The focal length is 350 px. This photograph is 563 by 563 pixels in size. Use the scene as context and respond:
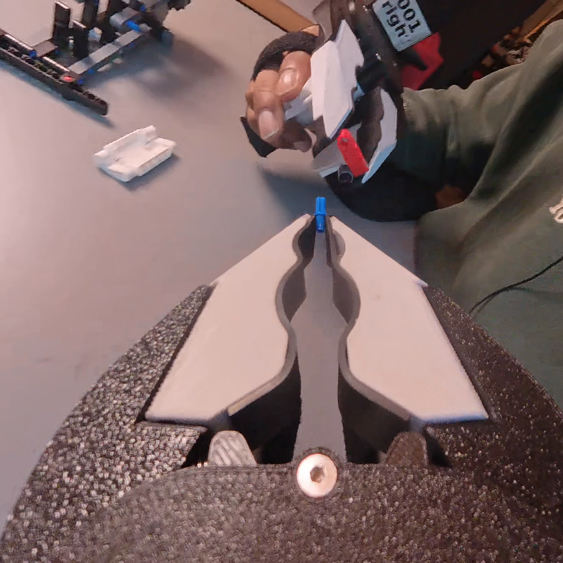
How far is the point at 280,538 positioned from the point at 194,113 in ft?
1.12

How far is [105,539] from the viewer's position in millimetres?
52

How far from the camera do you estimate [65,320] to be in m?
0.19

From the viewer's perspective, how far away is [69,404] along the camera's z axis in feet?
0.56

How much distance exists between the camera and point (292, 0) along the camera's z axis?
21.43 inches

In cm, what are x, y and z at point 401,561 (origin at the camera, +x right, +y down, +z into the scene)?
(1.6, 3.5, 4.5)

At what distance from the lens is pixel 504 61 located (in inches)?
109.71

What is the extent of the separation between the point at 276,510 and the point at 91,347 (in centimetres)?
16.3

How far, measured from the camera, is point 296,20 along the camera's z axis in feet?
1.75

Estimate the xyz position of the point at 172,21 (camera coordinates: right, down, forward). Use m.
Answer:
(-0.121, -0.298, 0.392)

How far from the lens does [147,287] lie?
21.5 centimetres

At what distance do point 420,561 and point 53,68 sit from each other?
1.089 feet

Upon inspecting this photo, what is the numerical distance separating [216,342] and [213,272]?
0.16 m

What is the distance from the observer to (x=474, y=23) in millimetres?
883

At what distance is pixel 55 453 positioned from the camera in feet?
0.23

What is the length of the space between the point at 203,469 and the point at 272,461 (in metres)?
0.15

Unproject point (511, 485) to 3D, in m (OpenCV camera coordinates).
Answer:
(0.037, 0.032, 0.053)
